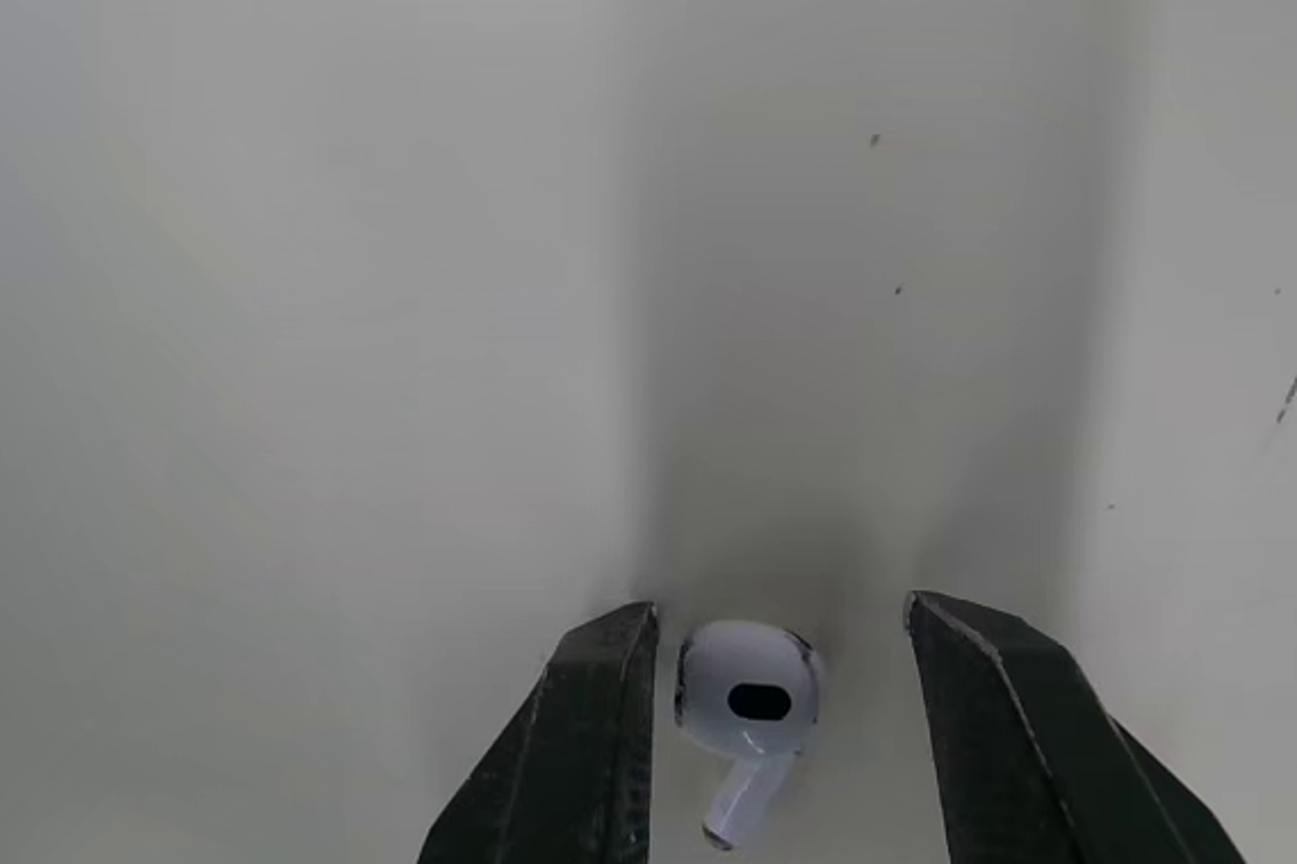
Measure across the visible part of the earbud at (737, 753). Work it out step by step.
Actual span ≈ 2.8 cm
Opposite edges: (722, 849), (758, 624)
Span in pixels = √((758 - 722)² + (849 - 624)²) = 228 px
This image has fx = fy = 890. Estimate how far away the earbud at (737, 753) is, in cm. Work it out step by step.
Distance = focal length × actual span / span in pixels = 890 × 2.8 / 228 = 10.9 cm
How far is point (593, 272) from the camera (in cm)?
9.2
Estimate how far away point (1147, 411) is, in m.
0.100
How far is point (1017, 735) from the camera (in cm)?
6.9
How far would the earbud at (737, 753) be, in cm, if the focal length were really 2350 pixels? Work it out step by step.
Distance = focal length × actual span / span in pixels = 2350 × 2.8 / 228 = 28.9 cm
